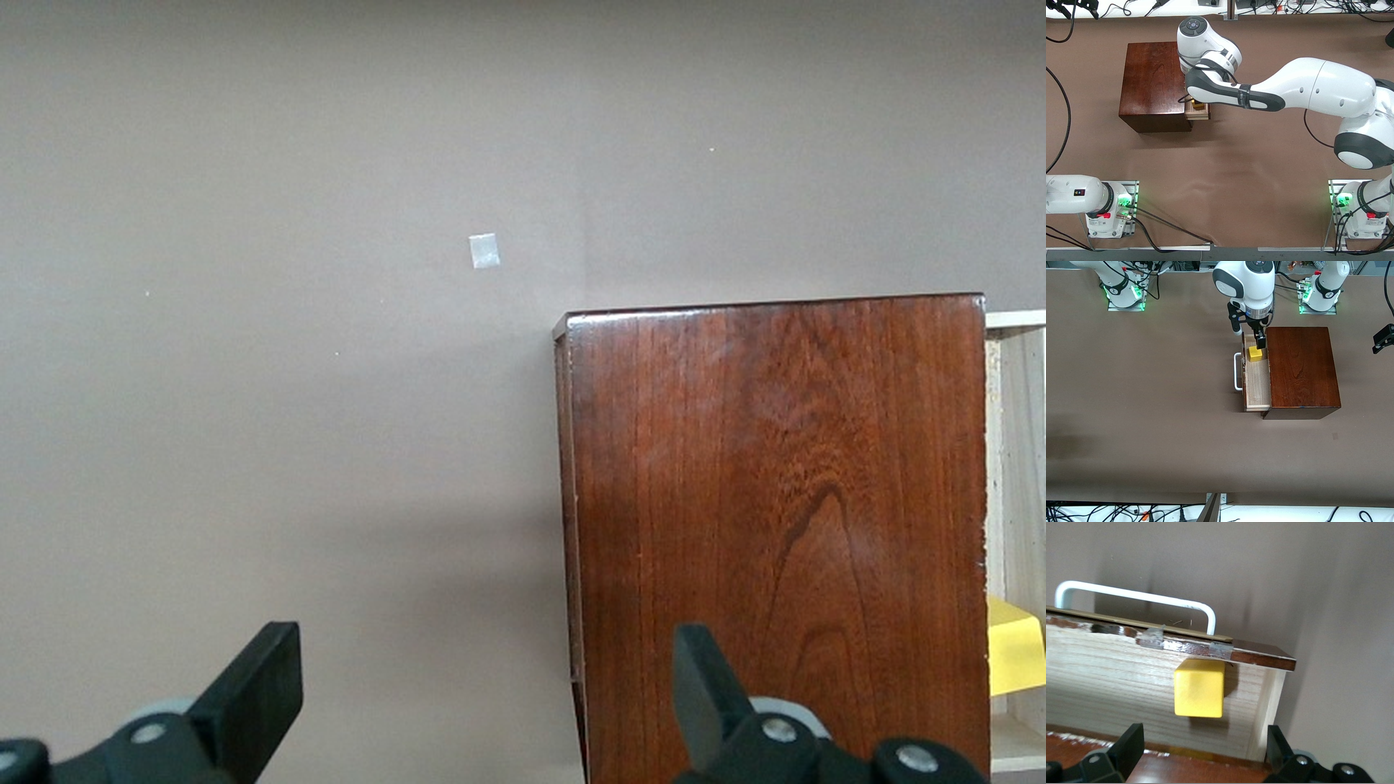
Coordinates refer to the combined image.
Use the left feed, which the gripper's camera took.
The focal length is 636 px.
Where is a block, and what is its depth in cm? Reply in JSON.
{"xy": [1014, 645], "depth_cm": 43.5}
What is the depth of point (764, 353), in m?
0.381
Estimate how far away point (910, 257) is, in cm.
58.6
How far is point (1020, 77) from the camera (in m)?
0.576
